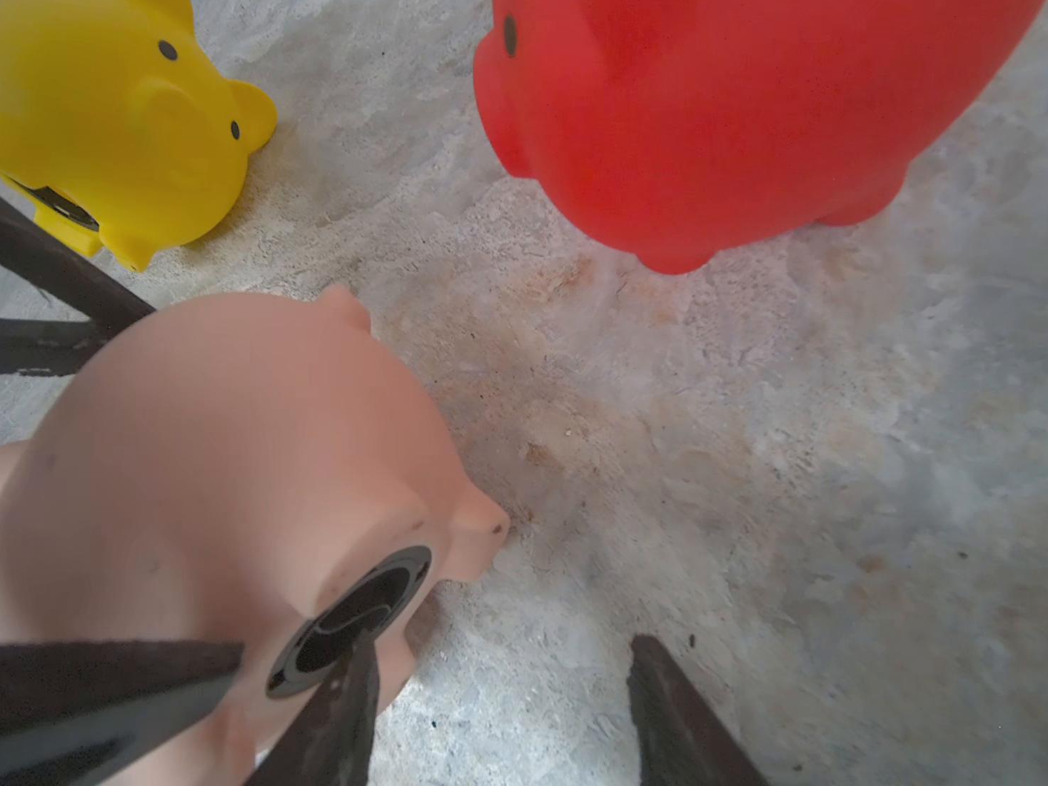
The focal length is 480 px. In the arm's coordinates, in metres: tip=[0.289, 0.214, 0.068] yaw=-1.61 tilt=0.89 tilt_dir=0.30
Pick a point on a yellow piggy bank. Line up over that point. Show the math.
Yellow piggy bank: pixel (83, 103)
Spot straight below the gripper: (576, 631)
Offset right in the picture ≈ -0.172 m
Offset up in the picture ≈ 0.179 m
Picture right, in the arm's axes = (cos(yaw), sin(yaw)) = (cos(-1.61), sin(-1.61)) = (-0.039, -0.999)
Picture up, in the arm's axes = (-sin(yaw), cos(yaw)) = (0.999, -0.039)
Move = offset right · picture right + offset up · picture up = -0.172 · (-0.039, -0.999) + 0.179 · (0.999, -0.039) = (0.186, 0.165) m
Goal = tip + move = (0.289, 0.214) + (0.186, 0.165) = (0.475, 0.379) m
Length of the move = √(0.186² + 0.165²) = 0.249 m
Already lined up (within 0.02 m)? 0.249 ≥ 0.02, so no
